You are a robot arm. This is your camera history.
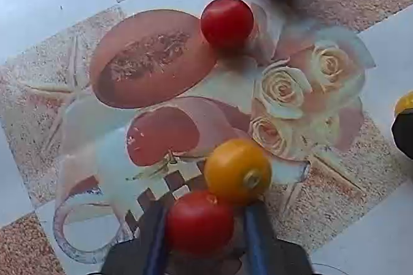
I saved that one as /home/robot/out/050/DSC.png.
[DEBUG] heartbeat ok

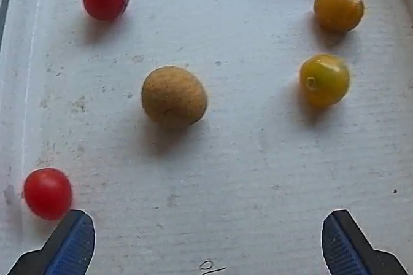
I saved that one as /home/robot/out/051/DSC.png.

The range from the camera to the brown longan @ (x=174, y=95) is 14.3 cm.
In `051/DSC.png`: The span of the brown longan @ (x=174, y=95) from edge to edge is 2.5 cm.
